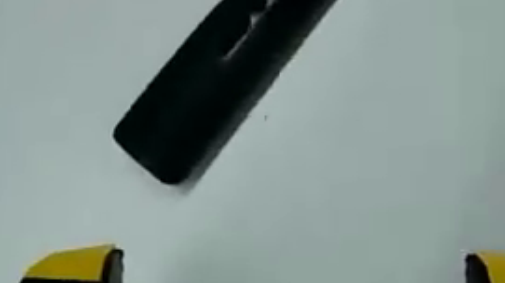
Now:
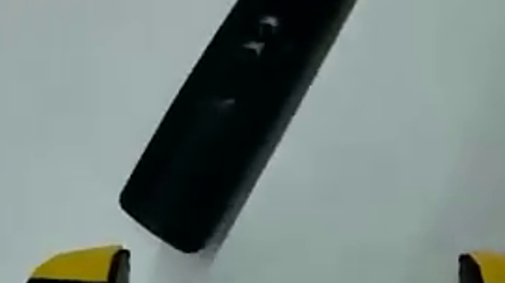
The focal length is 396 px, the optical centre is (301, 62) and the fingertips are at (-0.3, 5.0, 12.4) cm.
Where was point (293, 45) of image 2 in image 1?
[281, 23]
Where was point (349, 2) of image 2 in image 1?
out of view
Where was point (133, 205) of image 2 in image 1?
[127, 138]
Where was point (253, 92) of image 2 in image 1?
[247, 54]
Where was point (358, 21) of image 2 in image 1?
[342, 12]
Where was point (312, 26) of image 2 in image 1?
[299, 10]
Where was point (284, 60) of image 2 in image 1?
[272, 34]
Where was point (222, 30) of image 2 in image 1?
[222, 4]
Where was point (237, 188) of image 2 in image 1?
[219, 133]
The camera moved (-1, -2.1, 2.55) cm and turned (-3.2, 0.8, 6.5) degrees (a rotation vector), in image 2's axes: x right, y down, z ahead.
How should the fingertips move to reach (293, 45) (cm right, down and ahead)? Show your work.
Same point in image 1: (281, 23)
Lens distortion: small
With the camera's turn undone = (281, 23) rotated by (3.2, -0.8, -6.5) degrees = (270, 3)
Parallax in y = 3 - 45 = -42 px
Pixels from centre = 3 - 62 = -59 px
Depth = (focal length * move down - pixels from centre * move ahead) / parallax = (396 * (-2.1) - (-59) * 2.55) / (-42) = (-831.6 - (-150.45)) / (-42) = -681.15 / (-42) = 16.2 cm
Right of the camera = (x - centre x) * depth / focal length = (293 - 301) * 16.2 / 396 = -0.3 cm
Down from the camera = (y - centre y) * depth / focal length = (45 - 62) * 16.2 / 396 = -0.7 cm
Offset = (right, down, depth) - fingertips = (-0.3, -0.7, 16.2) - (-0.3, 5.0, 12.4) = (0.0, -5.7, 3.8) cm
Between the fingers? no
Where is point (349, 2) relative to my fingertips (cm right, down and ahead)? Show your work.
Same point in image 1: out of view, so can't triangulate
Estimated depth ~ 17.1 cm
Right of the camera = (x - centre x) * depth / focal length = (349 - 301) * 17.1 / 396 = 2.1 cm
Down from the camera = (y - centre y) * depth / focal length = (2 - 62) * 17.1 / 396 = -2.6 cm
Offset = (right, down, depth) - fingertips = (2.1, -2.6, 17.1) - (-0.3, 5.0, 12.4) = (2.4, -7.6, 4.7) cm
Between the fingers? no
